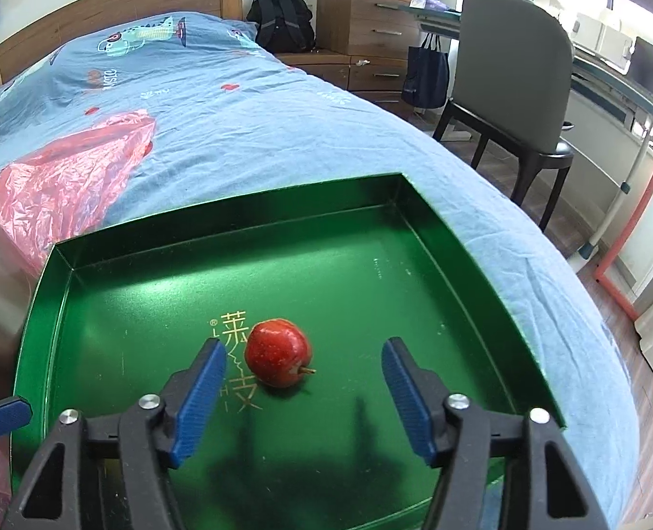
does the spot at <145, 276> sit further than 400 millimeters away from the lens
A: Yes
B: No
B
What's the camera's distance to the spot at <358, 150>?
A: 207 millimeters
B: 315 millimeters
B
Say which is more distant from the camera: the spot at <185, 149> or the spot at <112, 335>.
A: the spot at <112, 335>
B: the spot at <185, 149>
B
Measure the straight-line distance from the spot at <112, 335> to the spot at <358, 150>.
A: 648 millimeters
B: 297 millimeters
B
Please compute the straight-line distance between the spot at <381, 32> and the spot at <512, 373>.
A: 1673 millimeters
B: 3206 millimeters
A
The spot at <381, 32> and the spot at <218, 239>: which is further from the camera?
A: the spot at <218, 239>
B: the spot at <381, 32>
B
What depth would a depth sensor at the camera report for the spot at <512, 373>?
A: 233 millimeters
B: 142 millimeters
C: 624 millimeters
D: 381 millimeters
B
